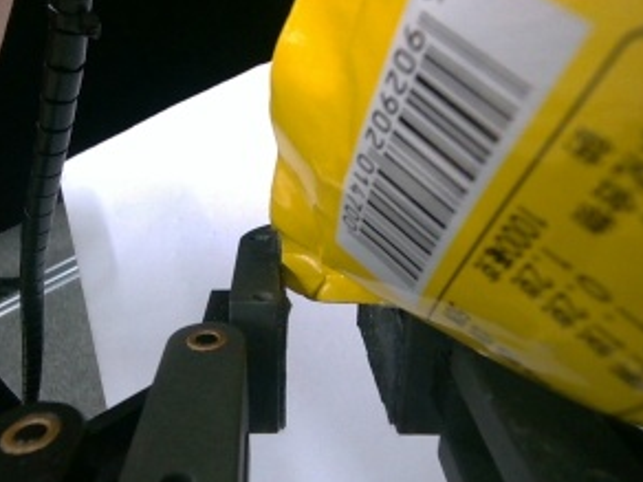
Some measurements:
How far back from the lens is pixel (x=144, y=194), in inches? 12.8 inches
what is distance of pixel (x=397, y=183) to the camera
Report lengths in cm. 7.5 centimeters
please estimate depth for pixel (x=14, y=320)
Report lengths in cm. 109.2 centimeters
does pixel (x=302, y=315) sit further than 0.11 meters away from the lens Yes
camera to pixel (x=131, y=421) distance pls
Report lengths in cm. 8.3 centimeters
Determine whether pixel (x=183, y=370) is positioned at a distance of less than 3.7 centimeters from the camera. No
